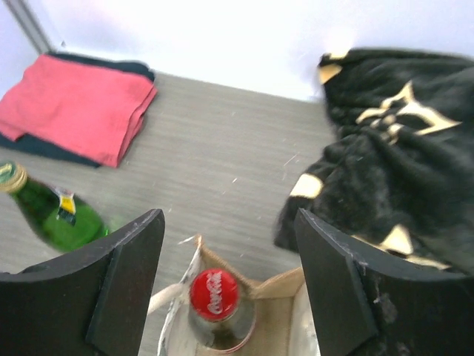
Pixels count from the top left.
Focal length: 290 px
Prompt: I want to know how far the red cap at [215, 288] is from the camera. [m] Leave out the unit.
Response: 0.155

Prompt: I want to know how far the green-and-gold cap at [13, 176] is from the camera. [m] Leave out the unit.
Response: 0.263

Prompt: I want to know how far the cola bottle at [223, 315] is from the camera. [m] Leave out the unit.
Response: 0.151

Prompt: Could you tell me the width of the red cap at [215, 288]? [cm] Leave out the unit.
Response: 2.6

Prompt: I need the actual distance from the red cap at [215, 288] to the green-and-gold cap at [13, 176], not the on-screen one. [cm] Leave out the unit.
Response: 22.8

